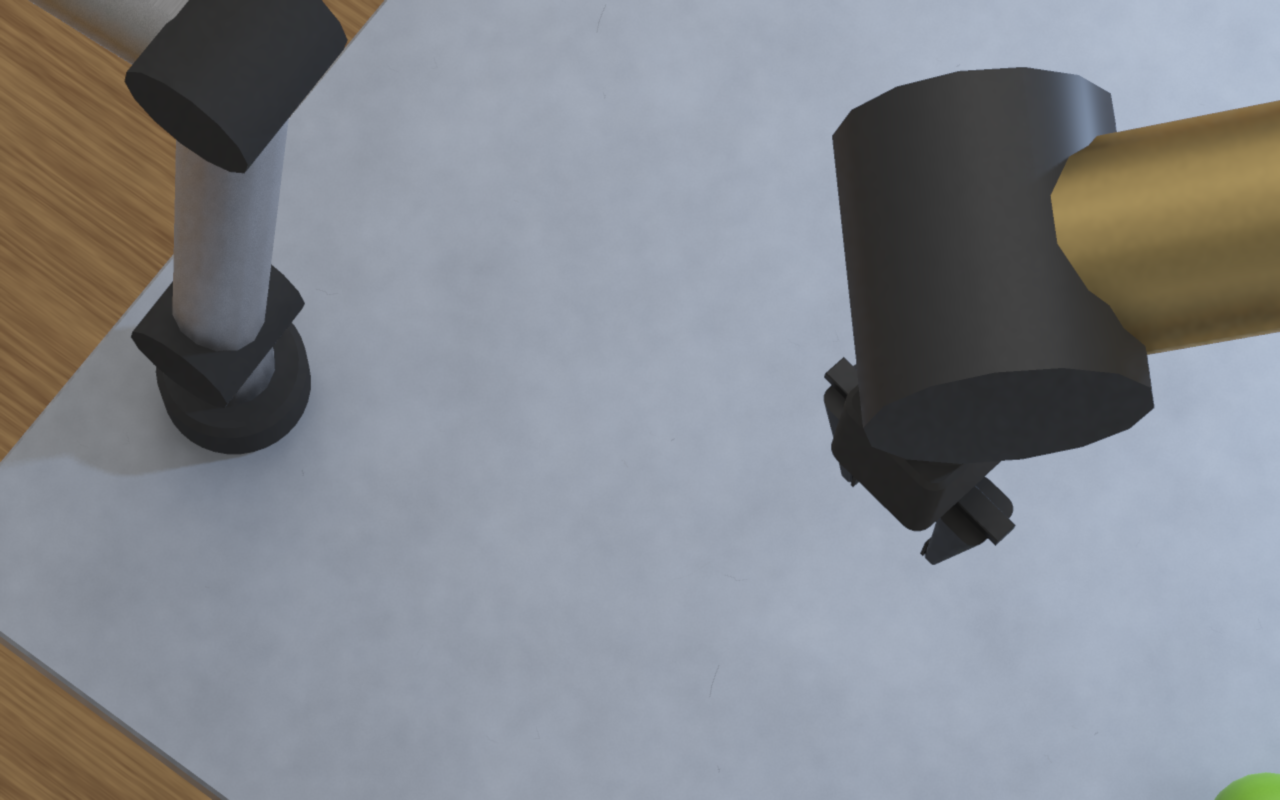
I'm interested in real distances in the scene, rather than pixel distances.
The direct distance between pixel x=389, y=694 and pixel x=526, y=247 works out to 0.25 m.
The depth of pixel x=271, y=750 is 1.70 m.
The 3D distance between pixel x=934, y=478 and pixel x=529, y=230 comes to 0.51 m.
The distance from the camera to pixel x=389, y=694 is 1.71 m.
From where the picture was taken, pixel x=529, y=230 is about 1.79 m away.
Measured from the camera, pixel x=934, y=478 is 1.33 m away.
